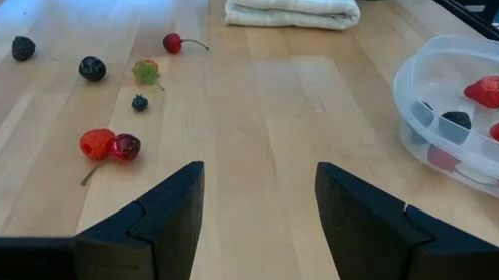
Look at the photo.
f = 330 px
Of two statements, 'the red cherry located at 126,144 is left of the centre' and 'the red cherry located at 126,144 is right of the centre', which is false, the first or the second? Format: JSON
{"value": "the second"}
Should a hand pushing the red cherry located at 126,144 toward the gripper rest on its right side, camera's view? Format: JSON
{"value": "no"}
